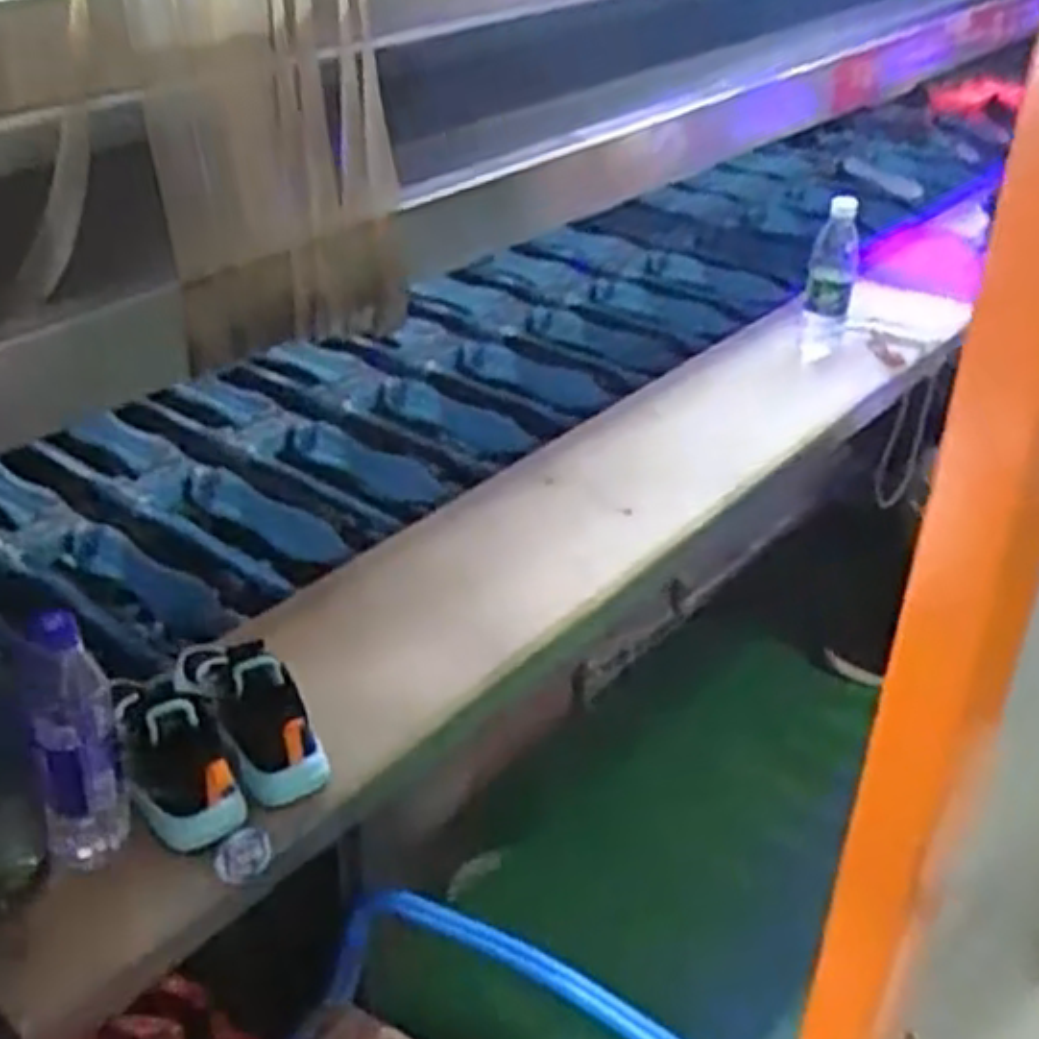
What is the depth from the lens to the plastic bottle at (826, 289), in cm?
172.7
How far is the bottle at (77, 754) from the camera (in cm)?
97.4
